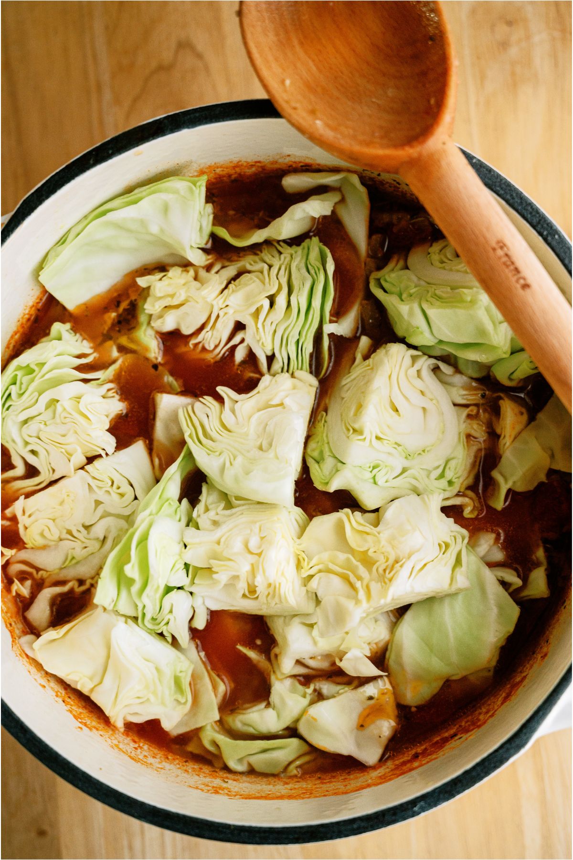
the chopped cabbage @ (251, 305) grip opening: 2 inches.
the chopped cabbage @ (251, 305) distance to camera: 15 inches.
the chopped cabbage @ (251, 305) max extent: 3 inches.
